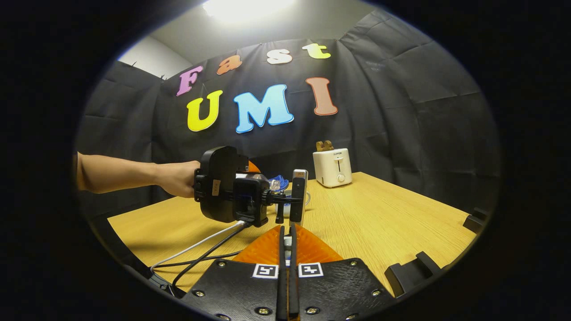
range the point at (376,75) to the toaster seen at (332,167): 760 millimetres
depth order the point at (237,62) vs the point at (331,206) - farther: the point at (237,62)
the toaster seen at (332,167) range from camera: 529 millimetres
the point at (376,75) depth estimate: 589 millimetres
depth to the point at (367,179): 565 millimetres
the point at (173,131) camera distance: 784 millimetres
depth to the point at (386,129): 635 millimetres
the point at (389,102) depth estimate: 574 millimetres
